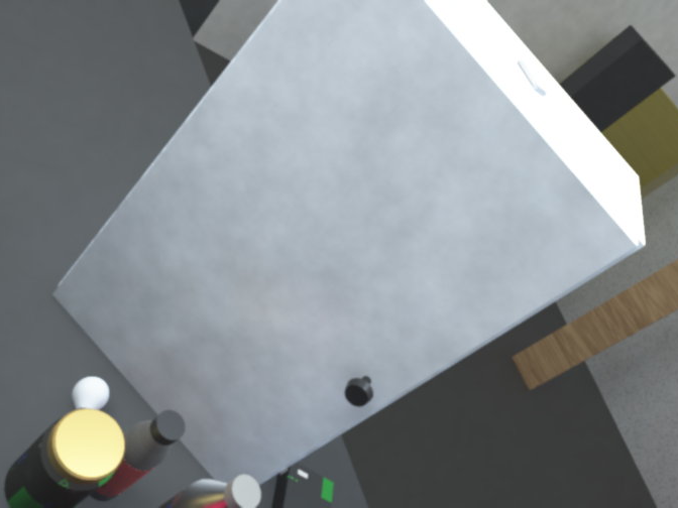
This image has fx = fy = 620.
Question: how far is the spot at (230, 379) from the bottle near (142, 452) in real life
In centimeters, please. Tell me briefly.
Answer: Best guess: 12.3 cm.

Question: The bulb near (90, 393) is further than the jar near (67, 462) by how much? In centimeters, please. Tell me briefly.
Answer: 13.6 cm more distance.

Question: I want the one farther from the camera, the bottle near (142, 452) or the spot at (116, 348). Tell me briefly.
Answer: I think the spot at (116, 348).

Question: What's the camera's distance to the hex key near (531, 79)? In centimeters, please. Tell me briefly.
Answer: It's roughly 54.5 cm from the lens.

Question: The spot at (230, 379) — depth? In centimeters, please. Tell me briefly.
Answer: I'd estimate 67.5 cm.

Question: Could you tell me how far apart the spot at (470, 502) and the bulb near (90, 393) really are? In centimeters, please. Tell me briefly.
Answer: Around 197.2 cm, point to point.

